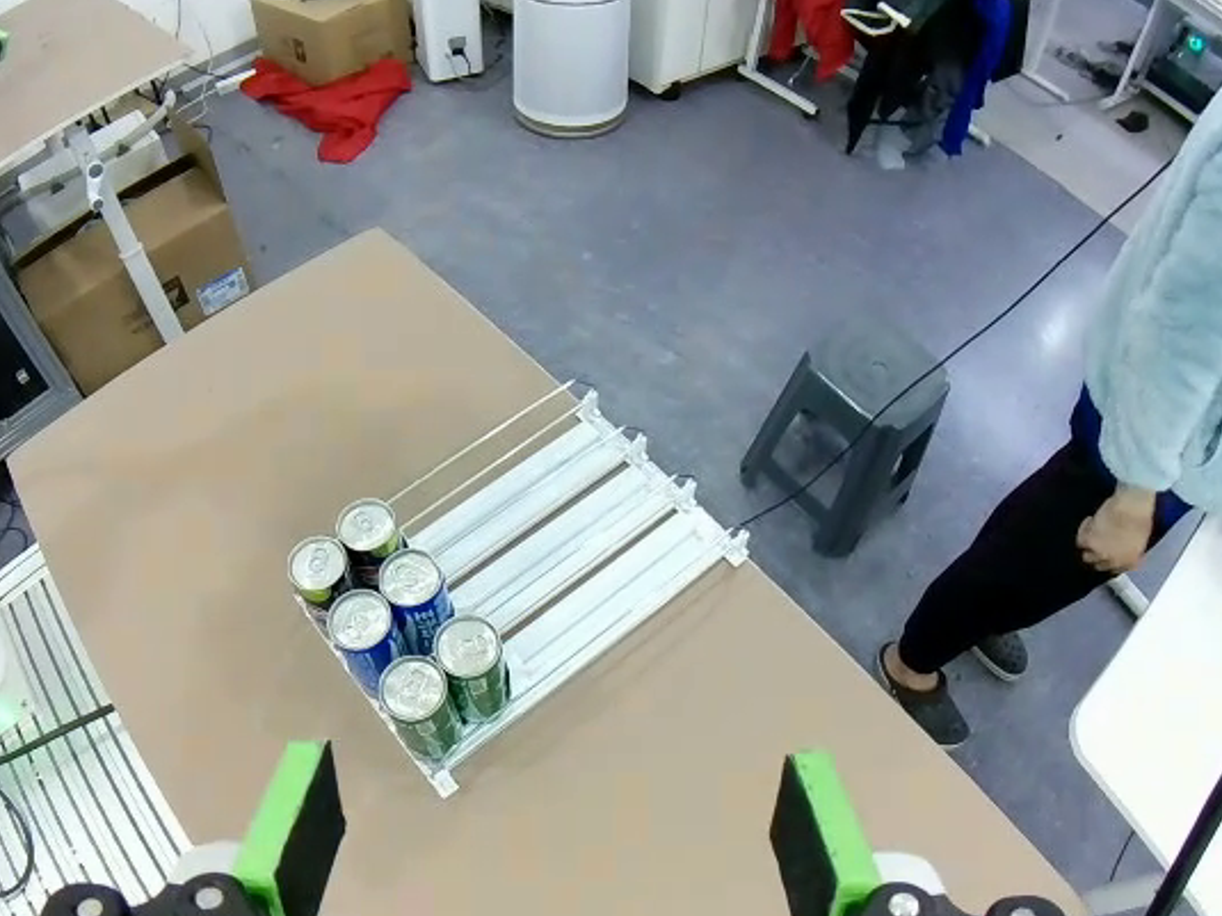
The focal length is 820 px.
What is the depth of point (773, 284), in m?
2.23
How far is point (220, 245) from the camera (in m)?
1.97
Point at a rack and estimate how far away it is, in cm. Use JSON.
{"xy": [560, 544], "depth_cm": 81.8}
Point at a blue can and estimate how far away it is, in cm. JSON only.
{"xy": [364, 629], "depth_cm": 62.7}
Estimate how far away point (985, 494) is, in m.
1.89
